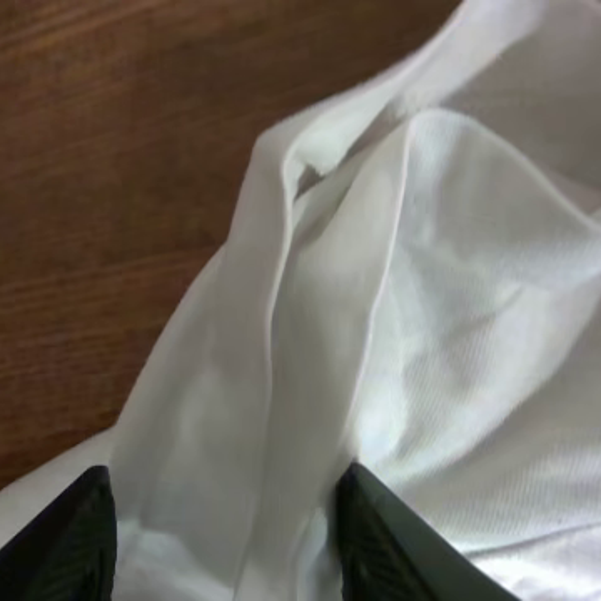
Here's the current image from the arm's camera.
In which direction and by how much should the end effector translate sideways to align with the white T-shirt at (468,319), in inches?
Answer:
right by 1.8
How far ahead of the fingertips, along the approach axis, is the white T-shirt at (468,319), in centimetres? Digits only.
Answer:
1.9
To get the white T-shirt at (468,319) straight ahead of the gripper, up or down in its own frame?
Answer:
up
